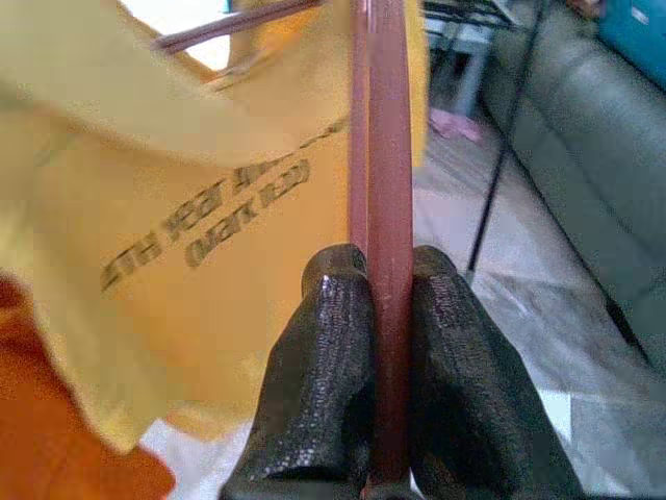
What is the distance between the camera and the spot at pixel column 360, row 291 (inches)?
2.8 inches
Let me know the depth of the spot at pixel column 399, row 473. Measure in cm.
6.9 centimetres
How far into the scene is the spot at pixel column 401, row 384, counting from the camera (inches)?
2.8 inches
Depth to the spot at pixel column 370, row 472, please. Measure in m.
0.066 metres
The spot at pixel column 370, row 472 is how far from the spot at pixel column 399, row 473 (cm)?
0.5 centimetres
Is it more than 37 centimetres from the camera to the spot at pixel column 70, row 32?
no
